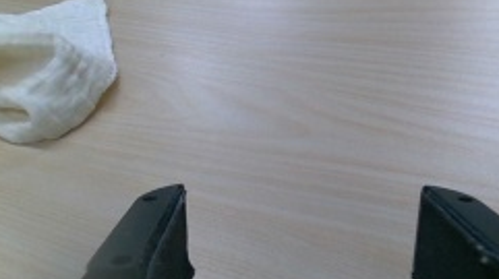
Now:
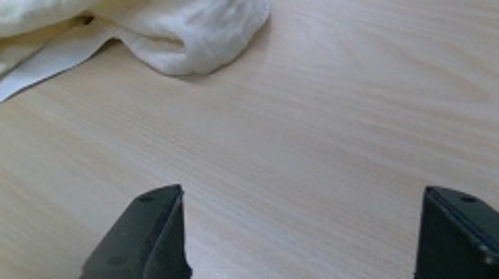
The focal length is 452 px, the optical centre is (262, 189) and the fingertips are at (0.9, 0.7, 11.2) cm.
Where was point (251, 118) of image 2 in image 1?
[99, 176]
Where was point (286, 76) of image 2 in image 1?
[134, 133]
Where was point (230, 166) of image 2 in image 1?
[79, 224]
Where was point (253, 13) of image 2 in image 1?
[97, 77]
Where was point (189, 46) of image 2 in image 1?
[33, 114]
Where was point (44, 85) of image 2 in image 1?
out of view
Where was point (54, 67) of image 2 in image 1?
out of view
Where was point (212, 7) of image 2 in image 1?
[53, 76]
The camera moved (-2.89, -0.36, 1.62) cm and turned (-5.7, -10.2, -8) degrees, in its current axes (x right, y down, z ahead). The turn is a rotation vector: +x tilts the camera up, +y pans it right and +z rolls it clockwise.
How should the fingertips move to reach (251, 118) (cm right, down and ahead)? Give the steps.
Match in image 1: (99, 176)
Lens distortion: small
With the camera's turn undone = (99, 176) rotated by (5.7, 10.2, 8) degrees = (190, 116)
Shift in x = 190 - 251 = -61 px
Pixels from centre = 190 - 262 = -72 px
Depth = (focal length * move right - pixels from centre * move ahead) / shift = (452 * (-2.89) - (-72) * 1.62) / (-61) = (-1306.28 - (-116.64)) / (-61) = -1189.64 / (-61) = 19.5 cm
Right of the camera = (x - centre x) * depth / focal length = (251 - 262) * 19.5 / 452 = -0.5 cm
Down from the camera = (y - centre y) * depth / focal length = (118 - 189) * 19.5 / 452 = -3.1 cm
From the fingertips = (right, down, depth) - fingertips = (-0.5, -3.1, 19.5) - (0.9, 0.7, 11.2) = (-1.4, -3.8, 8.3) cm
Between the fingers? no
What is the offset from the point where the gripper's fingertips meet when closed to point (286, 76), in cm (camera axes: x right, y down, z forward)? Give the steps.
Match in image 1: (134, 133)
Lens distortion: small
With the camera's turn undone = (134, 133) rotated by (5.7, 10.2, 8) degrees = (228, 78)
Shift in x = 228 - 286 = -58 px
Pixels from centre = 228 - 262 = -34 px
Depth = (focal length * move right - pixels from centre * move ahead) / shift = (452 * (-2.89) - (-34) * 1.62) / (-58) = (-1306.28 - (-55.08)) / (-58) = -1251.2 / (-58) = 21.6 cm
Right of the camera = (x - centre x) * depth / focal length = (286 - 262) * 21.6 / 452 = 1.1 cm
Down from the camera = (y - centre y) * depth / focal length = (76 - 189) * 21.6 / 452 = -5.4 cm
From the fingertips = (right, down, depth) - fingertips = (1.1, -5.4, 21.6) - (0.9, 0.7, 11.2) = (0.2, -6.1, 10.4) cm
Between the fingers? no
